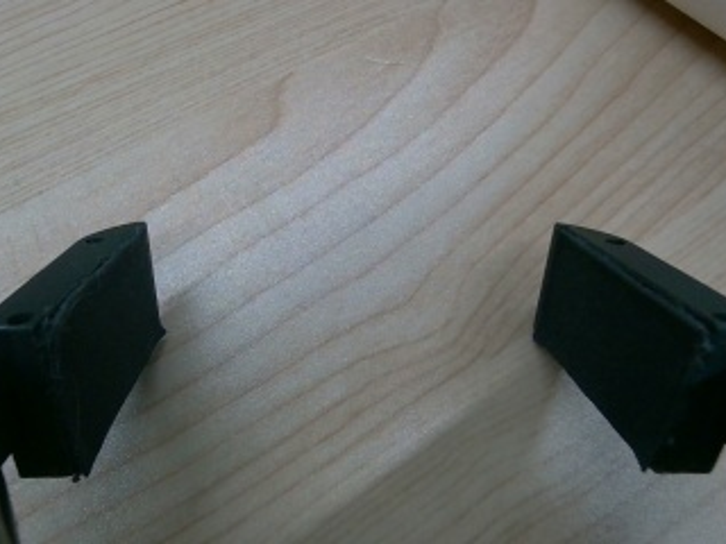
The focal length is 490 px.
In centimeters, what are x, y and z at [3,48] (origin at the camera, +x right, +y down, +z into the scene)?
(-10.3, -6.4, 13.1)

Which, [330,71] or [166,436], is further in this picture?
[330,71]

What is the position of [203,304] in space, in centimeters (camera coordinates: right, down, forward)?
(-3.7, 0.7, 10.9)

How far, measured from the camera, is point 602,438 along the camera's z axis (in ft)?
0.355

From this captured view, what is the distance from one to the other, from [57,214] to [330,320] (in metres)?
0.072

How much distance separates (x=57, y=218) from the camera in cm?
11.3

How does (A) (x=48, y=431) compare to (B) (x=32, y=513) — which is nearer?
(A) (x=48, y=431)

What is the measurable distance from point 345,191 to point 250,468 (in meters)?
0.069

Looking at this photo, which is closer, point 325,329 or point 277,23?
point 325,329

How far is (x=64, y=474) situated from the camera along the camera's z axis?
67 millimetres

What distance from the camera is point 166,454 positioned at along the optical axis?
96mm

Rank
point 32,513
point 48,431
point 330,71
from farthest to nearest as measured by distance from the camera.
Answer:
point 330,71 → point 32,513 → point 48,431

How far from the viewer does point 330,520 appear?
9.5cm

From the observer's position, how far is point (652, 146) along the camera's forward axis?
0.465 ft

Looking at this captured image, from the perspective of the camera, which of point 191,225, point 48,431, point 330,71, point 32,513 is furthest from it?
point 330,71

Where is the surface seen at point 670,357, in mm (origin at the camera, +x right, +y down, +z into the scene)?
(43, 12, 73)

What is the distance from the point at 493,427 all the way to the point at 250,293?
60mm

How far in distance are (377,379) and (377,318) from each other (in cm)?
1.4

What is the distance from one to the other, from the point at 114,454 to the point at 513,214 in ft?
0.352

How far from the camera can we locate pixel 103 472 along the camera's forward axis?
9.3cm

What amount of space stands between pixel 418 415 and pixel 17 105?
0.131 metres

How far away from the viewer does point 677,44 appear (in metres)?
0.159

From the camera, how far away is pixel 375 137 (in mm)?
133
